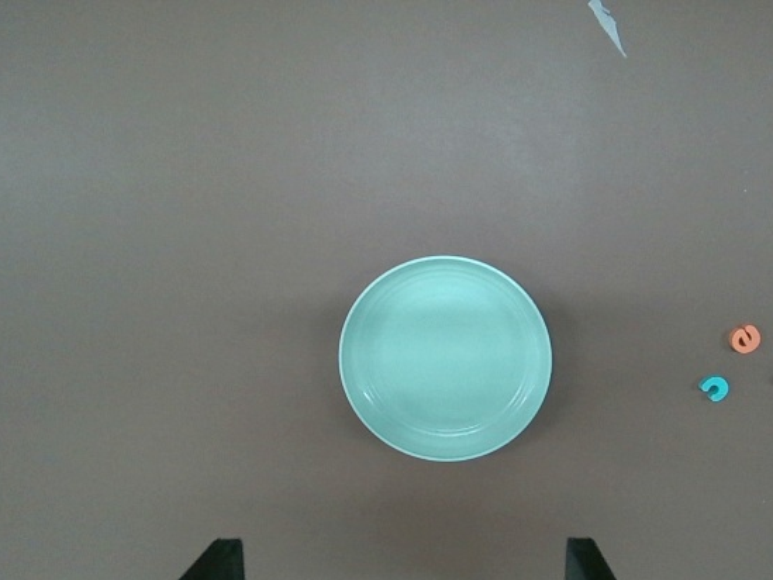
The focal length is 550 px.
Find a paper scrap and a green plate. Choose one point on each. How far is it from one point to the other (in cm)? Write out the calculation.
Paper scrap: at (610, 27), depth ~ 45.5 cm
Green plate: at (444, 341), depth ~ 52.2 cm
Gap across the image ~ 29.8 cm
Depth gap = 52.2 - 45.5 = 6.7 cm
Distance = sqrt(gap across the image**2 + depth gap**2) = sqrt(29.8**2 + 6.7**2) = 30.5 cm
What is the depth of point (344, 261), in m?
0.515
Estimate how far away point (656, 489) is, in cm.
54.8
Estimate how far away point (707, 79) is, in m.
0.459
